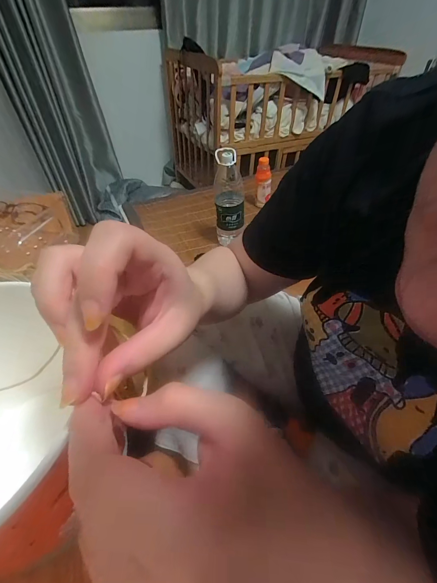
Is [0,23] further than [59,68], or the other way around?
[59,68]

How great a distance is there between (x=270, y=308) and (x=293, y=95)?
131.2cm

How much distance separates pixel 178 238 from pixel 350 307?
87.0 cm

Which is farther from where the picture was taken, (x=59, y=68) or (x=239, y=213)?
(x=59, y=68)

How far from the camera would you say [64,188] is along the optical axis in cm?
162.7

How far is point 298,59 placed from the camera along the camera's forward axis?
1331 mm

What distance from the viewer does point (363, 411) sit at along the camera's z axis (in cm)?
29.4

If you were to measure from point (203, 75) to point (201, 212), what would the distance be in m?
0.69

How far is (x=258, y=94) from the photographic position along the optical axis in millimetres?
1297

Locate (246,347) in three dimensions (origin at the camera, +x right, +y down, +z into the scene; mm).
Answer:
(53, 105, 516)

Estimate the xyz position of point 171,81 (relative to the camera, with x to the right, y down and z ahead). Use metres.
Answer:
(-0.258, -1.161, 1.517)

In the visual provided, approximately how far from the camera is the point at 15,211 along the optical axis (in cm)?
52.4

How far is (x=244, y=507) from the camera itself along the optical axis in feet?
0.34

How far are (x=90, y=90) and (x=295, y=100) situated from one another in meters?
1.15

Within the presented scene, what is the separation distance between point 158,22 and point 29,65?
2.447 ft

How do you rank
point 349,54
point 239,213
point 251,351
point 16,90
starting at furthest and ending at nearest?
point 349,54, point 16,90, point 239,213, point 251,351

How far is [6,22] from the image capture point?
1.19 meters

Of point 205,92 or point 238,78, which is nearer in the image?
point 238,78

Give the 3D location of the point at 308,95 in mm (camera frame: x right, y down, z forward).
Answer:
(449, -974, 1363)

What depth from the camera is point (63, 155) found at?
1578 mm

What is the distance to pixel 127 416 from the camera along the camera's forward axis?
0.13m

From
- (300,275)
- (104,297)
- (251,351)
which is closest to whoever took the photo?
(104,297)

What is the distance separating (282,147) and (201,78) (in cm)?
52.8
